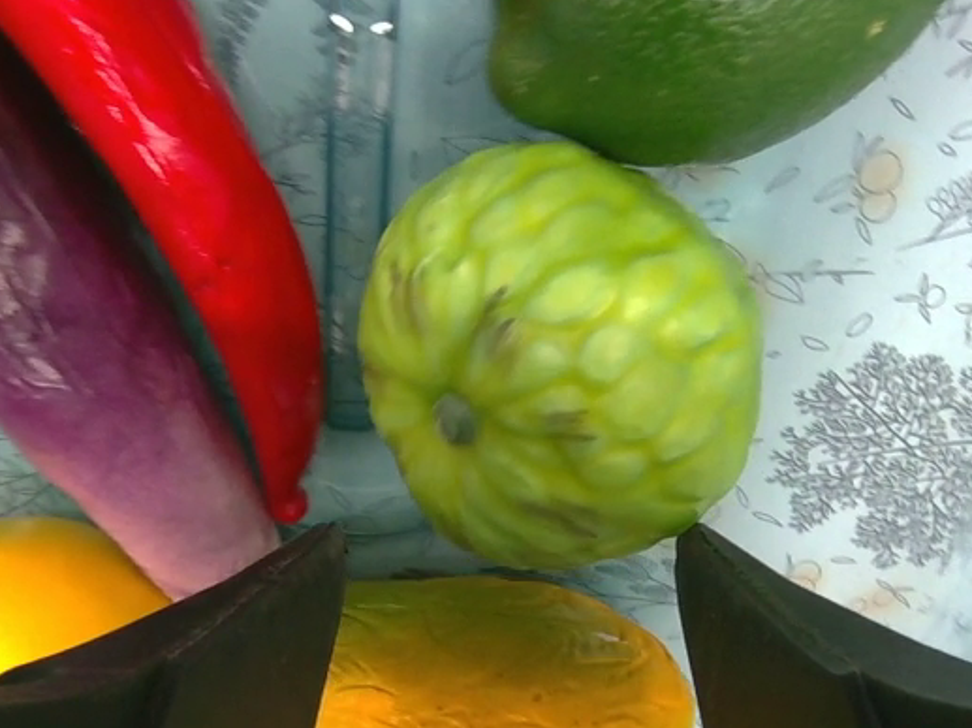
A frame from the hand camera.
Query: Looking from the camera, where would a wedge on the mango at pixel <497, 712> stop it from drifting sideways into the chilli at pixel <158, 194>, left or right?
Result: left
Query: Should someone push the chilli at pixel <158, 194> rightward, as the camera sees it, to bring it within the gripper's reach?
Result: yes
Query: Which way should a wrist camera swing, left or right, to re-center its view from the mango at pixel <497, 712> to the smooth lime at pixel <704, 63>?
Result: right
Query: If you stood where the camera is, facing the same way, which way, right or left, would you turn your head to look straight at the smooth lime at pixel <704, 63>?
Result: right
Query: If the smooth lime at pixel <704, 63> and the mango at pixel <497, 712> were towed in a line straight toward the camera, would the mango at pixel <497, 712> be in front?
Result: no
